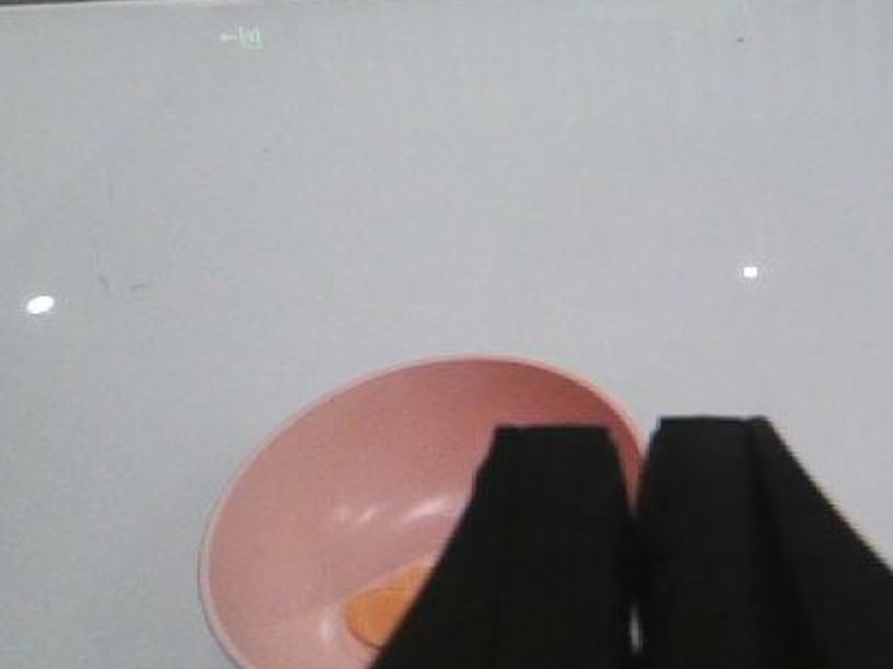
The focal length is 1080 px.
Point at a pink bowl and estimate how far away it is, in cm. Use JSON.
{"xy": [354, 531], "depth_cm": 36.6}
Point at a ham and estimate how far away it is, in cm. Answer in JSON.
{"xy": [378, 608], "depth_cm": 34.5}
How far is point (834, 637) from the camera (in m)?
0.080
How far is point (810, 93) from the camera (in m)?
0.656
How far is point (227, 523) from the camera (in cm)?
32.7
